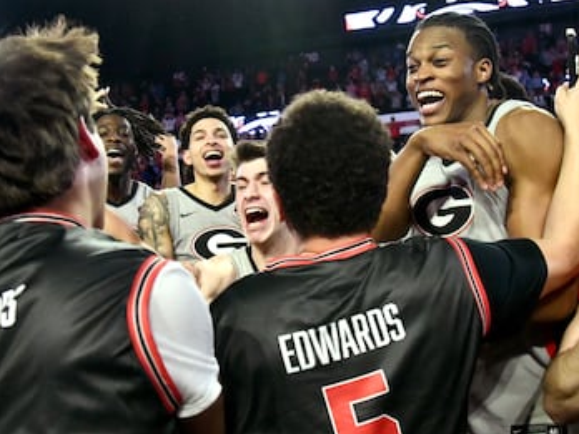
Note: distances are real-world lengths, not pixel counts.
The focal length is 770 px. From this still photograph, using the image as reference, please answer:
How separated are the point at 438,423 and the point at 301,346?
357 millimetres

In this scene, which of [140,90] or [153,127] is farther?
[140,90]

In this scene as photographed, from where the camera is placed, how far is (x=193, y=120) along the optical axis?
4916 millimetres

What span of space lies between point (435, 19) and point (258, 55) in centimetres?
1764

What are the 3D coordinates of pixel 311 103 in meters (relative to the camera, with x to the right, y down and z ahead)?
(0.05, -0.27, 1.84)

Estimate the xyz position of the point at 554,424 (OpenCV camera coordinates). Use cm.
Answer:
(83, 65, 244)

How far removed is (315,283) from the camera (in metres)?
1.71

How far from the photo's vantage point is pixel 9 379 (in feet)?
4.34

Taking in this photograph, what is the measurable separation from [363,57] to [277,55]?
236 cm

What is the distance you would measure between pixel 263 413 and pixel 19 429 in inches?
22.2

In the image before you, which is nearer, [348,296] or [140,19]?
[348,296]

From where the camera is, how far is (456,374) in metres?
1.74

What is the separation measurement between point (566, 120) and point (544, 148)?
0.13 meters

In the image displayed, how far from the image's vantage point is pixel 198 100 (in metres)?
19.3

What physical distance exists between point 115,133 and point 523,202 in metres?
3.00

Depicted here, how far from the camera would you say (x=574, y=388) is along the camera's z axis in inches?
71.6

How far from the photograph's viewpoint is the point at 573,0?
17.2 meters

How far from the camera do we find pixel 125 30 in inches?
808

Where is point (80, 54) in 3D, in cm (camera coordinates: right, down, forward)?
(-42, -33, 152)

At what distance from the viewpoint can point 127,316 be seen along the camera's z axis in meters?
1.30

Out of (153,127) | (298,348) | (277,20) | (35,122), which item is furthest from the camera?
(277,20)

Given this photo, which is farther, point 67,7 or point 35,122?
point 67,7

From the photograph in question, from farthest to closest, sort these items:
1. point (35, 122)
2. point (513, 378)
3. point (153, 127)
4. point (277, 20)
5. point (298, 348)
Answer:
point (277, 20)
point (153, 127)
point (513, 378)
point (298, 348)
point (35, 122)
